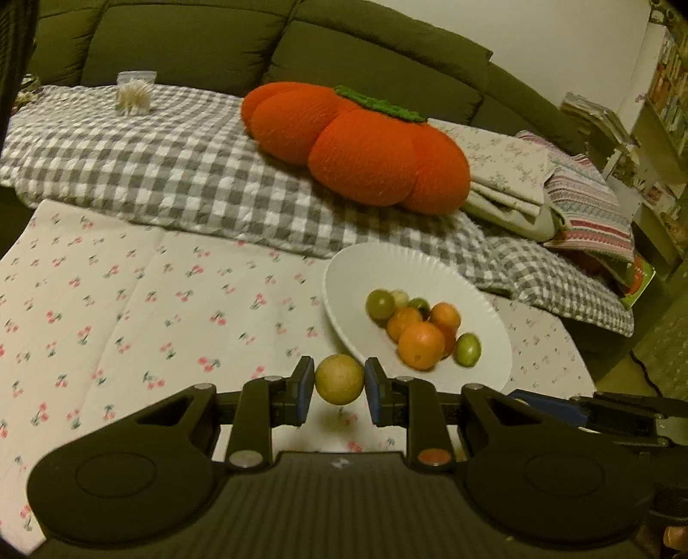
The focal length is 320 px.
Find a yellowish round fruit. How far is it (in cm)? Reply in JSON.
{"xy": [338, 375], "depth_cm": 14.7}
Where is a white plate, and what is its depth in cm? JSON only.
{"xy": [361, 268], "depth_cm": 34.2}
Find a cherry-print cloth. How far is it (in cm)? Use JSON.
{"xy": [118, 315], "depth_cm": 22.6}
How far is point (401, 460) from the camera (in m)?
0.060
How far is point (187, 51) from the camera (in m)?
0.583
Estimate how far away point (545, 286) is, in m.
0.484
